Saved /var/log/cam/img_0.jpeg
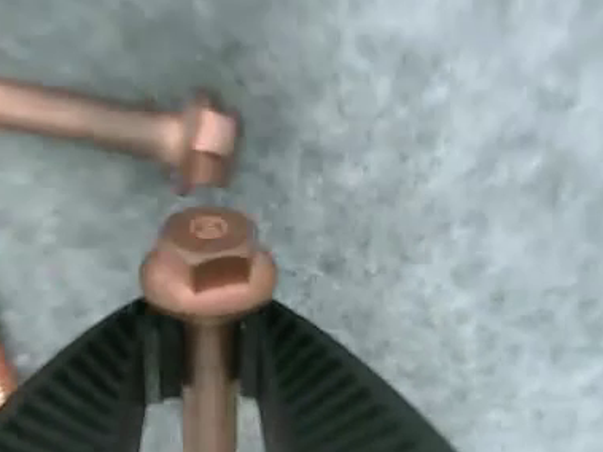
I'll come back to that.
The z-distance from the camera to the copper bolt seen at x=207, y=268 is 10.3 centimetres.
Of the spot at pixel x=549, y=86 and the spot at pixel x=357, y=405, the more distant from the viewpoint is the spot at pixel x=549, y=86.
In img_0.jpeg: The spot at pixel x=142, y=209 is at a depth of 14.8 centimetres.
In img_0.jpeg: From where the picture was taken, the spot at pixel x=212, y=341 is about 11.5 centimetres away.
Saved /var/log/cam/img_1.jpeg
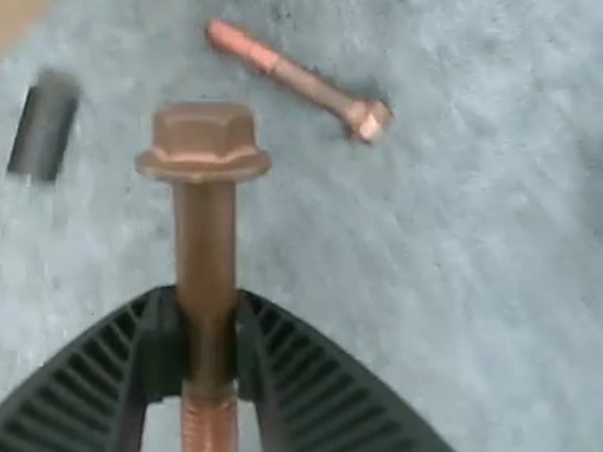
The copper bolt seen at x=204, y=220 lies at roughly 11.7 centimetres from the camera.
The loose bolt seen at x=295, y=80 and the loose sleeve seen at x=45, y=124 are 9.1 centimetres apart.
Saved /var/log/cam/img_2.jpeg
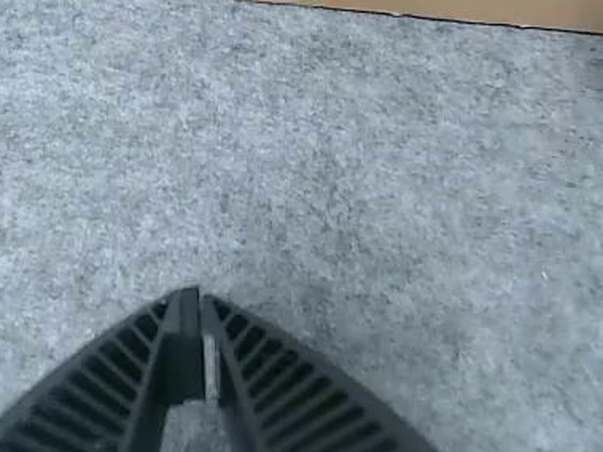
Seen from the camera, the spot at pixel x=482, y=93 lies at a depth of 25.8 centimetres.
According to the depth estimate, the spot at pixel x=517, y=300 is 21.7 centimetres from the camera.
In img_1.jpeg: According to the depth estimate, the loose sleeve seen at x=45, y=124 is 24.9 centimetres from the camera.
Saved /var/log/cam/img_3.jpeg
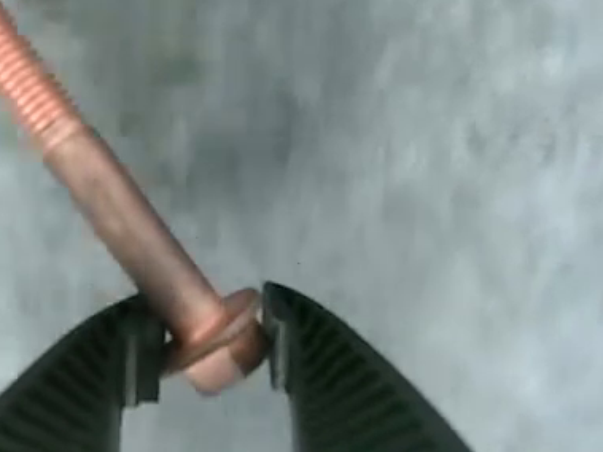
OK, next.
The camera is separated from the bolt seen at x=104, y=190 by 11.0 centimetres.
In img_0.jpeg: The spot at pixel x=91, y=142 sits 13.4 centimetres from the camera.
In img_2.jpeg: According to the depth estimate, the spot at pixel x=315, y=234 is 21.1 centimetres from the camera.
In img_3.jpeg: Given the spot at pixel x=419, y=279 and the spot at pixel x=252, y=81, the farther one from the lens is the spot at pixel x=419, y=279.
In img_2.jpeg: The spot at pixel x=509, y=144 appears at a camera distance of 24.8 centimetres.
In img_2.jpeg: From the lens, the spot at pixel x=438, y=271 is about 21.5 centimetres away.
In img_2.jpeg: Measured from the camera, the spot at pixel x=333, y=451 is 9.2 centimetres away.
